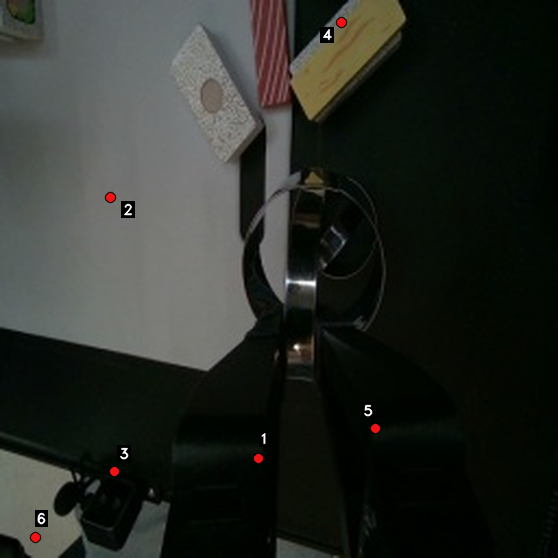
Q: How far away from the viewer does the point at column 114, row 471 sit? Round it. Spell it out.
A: thirty-nine centimetres
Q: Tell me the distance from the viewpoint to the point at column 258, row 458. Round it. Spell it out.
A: seven centimetres
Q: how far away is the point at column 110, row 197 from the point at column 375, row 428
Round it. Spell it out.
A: thirty-two centimetres
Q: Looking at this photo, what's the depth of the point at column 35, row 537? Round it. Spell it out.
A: forty-six centimetres
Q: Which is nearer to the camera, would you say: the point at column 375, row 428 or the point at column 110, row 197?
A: the point at column 375, row 428
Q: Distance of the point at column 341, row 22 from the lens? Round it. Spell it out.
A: twenty-one centimetres
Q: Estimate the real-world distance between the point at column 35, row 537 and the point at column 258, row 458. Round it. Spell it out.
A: fifty-six centimetres
